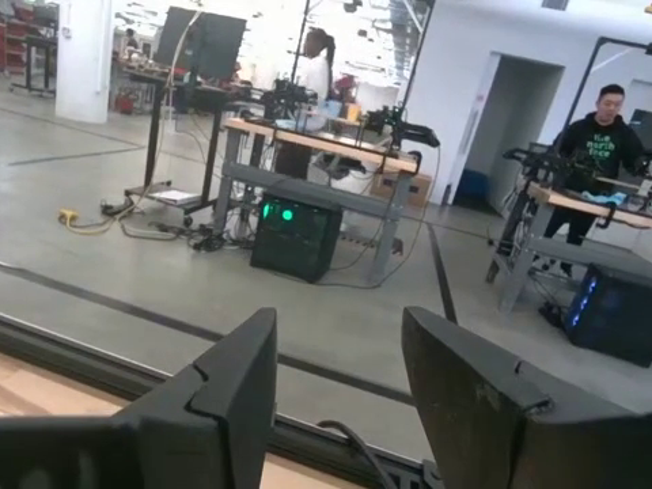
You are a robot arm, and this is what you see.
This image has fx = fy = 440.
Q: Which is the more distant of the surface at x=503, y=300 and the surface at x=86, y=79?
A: surface at x=86, y=79
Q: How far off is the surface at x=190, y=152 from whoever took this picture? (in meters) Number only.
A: 4.57
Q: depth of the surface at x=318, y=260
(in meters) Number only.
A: 2.77
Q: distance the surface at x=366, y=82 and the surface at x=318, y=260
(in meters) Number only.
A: 1.96
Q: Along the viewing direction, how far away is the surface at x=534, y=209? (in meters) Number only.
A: 3.20
